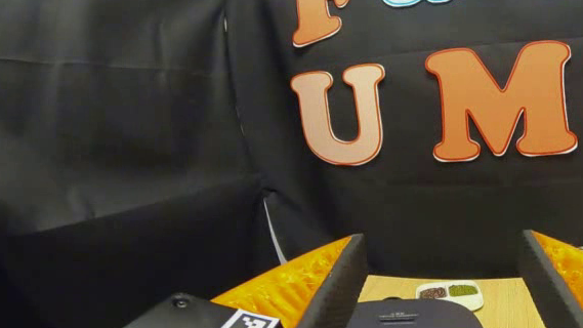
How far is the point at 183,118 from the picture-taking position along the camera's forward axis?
37.91 inches

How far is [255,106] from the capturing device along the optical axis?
3.605ft

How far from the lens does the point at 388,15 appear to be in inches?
29.23

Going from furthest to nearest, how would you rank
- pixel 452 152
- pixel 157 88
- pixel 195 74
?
pixel 195 74, pixel 157 88, pixel 452 152

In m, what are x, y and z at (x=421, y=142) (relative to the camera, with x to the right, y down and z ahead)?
(0.318, -0.056, 0.757)

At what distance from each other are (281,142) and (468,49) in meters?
0.670

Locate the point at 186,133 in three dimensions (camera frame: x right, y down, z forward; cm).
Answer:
(-32.4, -8.5, 96.5)

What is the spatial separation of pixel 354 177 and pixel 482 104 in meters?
0.420

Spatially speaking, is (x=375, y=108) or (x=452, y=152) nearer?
(x=452, y=152)

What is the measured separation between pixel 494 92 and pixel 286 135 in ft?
2.171

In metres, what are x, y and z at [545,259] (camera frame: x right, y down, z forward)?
(0.090, 0.048, 0.094)

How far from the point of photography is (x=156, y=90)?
0.887 metres

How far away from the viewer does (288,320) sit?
0.095 meters

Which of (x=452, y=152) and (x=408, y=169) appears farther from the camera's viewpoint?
(x=408, y=169)

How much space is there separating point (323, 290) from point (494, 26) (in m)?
0.761

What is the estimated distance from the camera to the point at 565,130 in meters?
0.525

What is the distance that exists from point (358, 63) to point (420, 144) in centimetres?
29.8

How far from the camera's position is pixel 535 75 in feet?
1.773

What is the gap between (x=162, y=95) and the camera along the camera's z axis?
0.905 meters

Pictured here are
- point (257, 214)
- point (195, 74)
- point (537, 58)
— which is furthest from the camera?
point (257, 214)

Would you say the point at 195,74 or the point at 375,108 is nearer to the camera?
the point at 375,108

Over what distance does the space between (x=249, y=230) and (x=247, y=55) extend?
0.656 metres

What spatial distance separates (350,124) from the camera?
0.874 metres
